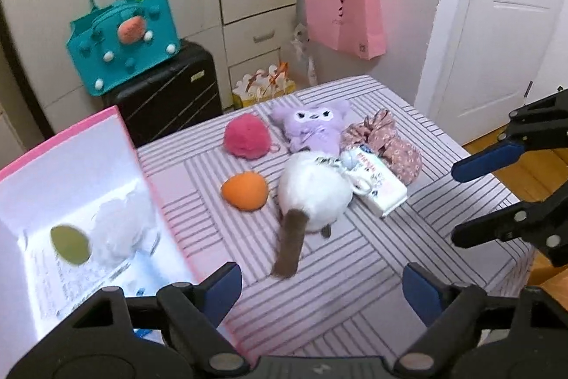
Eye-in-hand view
closer: the floral fabric scrunchie at (385, 141) or the black suitcase at (167, 93) = The floral fabric scrunchie.
closer one (the orange egg-shaped sponge at (245, 190), the purple plush doll at (311, 126)) = The orange egg-shaped sponge.
required jaw opening for the pink pompom at (245, 137) = 6 centimeters.
the pink pompom at (245, 137) to the white tissue packet at (376, 180) straight line = 16 centimeters.
nearer the camera, the teal bag at (124, 41) or the striped counter at (359, 315) = The striped counter.
